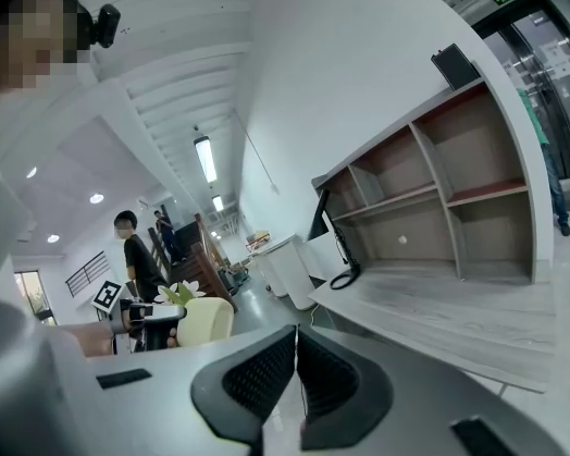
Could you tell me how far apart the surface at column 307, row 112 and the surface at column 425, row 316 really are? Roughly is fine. 1.18 meters
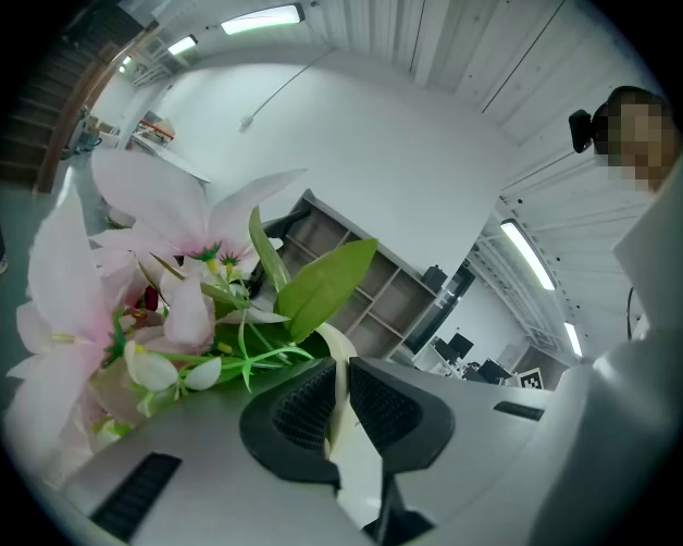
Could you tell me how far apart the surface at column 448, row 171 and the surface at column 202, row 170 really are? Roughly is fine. 1.91 meters
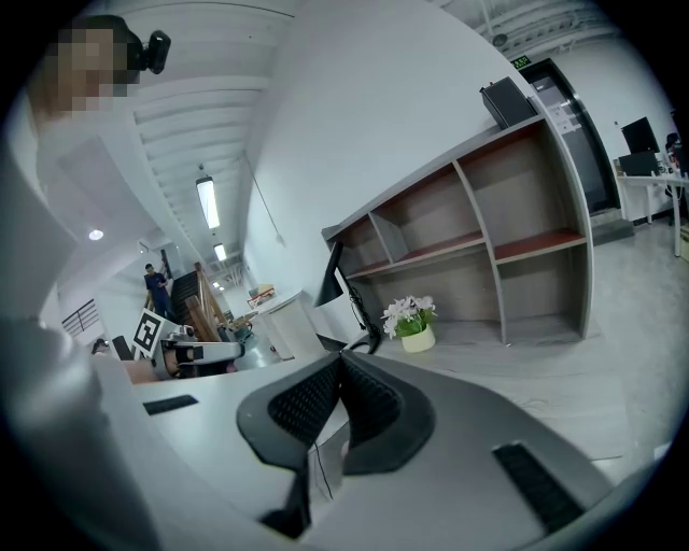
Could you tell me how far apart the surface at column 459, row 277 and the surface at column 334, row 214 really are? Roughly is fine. 0.70 meters
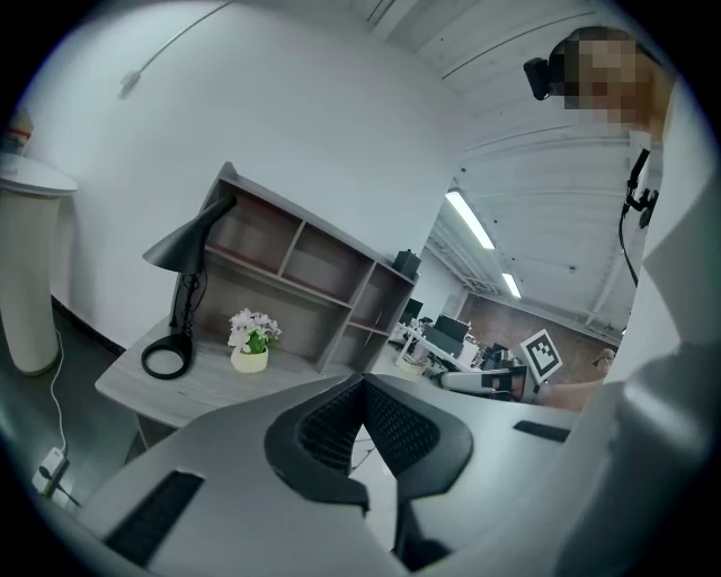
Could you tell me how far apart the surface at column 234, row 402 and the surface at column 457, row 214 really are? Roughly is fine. 3.13 meters
